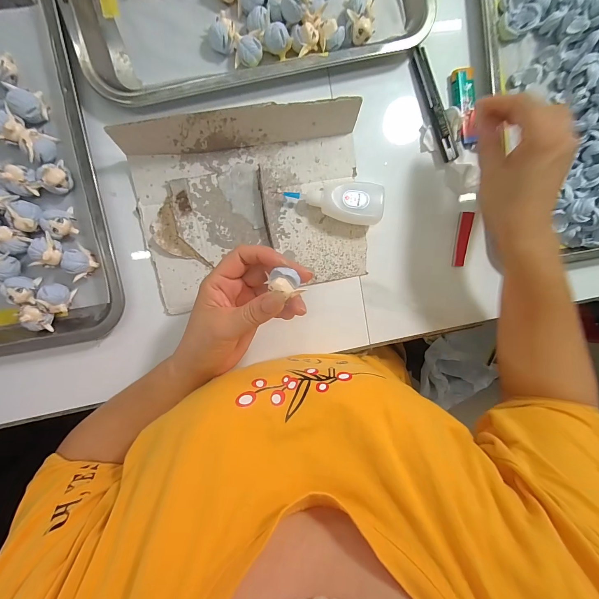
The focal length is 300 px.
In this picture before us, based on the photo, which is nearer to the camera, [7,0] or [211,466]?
[211,466]

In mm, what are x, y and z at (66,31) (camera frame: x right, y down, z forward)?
(-213, -245, 272)

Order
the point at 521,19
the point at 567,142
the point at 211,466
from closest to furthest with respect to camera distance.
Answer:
the point at 211,466, the point at 567,142, the point at 521,19

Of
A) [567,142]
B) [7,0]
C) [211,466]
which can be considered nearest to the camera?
[211,466]

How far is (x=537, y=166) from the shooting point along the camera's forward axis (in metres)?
0.24

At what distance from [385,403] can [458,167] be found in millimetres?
277

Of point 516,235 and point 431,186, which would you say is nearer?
point 516,235

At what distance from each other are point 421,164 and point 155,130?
0.924 ft

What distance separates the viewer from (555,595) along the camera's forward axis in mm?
147

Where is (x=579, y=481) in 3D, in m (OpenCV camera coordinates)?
(0.196, 0.128, 0.208)

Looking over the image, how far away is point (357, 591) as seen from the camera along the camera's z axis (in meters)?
0.16

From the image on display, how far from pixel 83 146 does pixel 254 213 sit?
17.0 centimetres

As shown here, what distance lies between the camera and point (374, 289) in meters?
0.35

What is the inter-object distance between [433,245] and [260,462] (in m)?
0.30

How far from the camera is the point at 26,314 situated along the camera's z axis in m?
0.28

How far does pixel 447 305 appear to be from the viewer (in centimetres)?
36.5

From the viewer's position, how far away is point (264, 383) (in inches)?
9.38

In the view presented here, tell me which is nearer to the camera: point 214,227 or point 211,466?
point 211,466

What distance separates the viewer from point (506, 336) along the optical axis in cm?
32.3

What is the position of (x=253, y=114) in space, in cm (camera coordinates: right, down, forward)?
(-4.3, -17.1, 27.5)

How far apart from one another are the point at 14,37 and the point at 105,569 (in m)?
0.45

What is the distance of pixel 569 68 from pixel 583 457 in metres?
0.40

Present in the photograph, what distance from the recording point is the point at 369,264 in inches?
13.70
